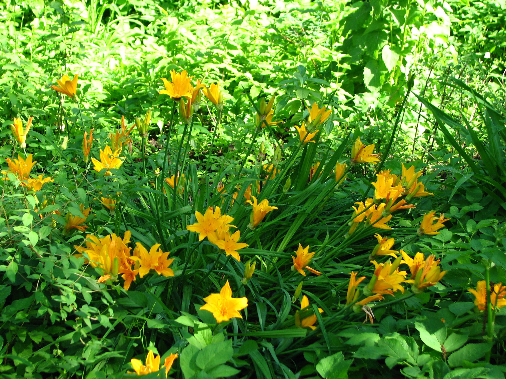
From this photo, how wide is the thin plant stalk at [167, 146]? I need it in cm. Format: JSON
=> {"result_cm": 0.6}
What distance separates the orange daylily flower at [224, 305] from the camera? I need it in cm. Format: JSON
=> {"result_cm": 103.2}
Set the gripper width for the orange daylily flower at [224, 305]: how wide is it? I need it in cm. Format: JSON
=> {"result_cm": 8.3}
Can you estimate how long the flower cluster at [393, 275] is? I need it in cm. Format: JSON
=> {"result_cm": 17.7}
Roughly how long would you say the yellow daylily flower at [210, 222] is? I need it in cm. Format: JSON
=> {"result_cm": 8.6}
